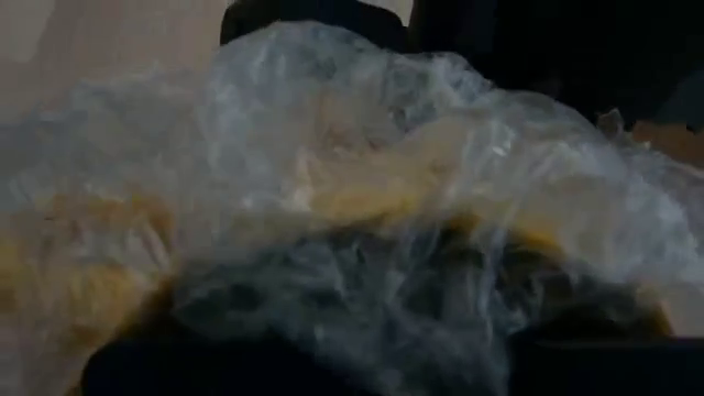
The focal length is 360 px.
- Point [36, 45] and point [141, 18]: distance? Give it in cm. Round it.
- ~4 cm
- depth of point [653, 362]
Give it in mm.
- ~35 mm
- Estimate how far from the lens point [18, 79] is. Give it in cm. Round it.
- ~13 cm
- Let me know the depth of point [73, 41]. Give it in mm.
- ~143 mm
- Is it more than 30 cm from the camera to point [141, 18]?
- no
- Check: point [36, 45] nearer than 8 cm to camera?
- no
